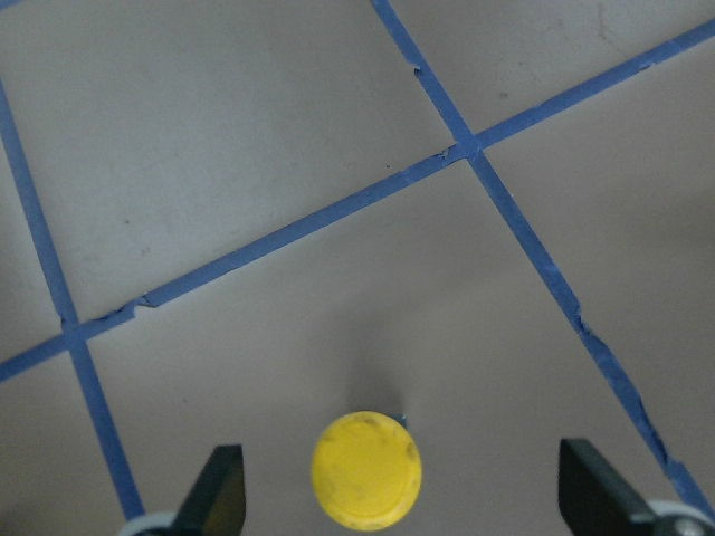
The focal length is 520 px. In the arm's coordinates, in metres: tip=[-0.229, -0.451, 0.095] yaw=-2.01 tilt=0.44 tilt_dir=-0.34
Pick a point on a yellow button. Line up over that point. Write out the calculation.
Yellow button: pixel (365, 471)
Going straight down, the gripper lands at: (398, 455)
Error right in the picture: about -0.011 m
Error up in the picture: about -0.005 m
Picture right, in the arm's axes = (cos(yaw), sin(yaw)) = (cos(-2.01), sin(-2.01)) = (-0.425, -0.905)
Picture up, in the arm's axes = (-sin(yaw), cos(yaw)) = (0.905, -0.425)
Move = error right * picture right + error up * picture up = -0.011 * (-0.425, -0.905) + (-0.005) * (0.905, -0.425) = (0.000, 0.012) m
Target = tip + move = (-0.229, -0.451) + (0.000, 0.012) = (-0.229, -0.439) m
Length of the move = sqrt(0.000^2 + 0.012^2) = 0.012 m
Lined up before moving (within 0.02 m)? 0.012 < 0.02, so yes
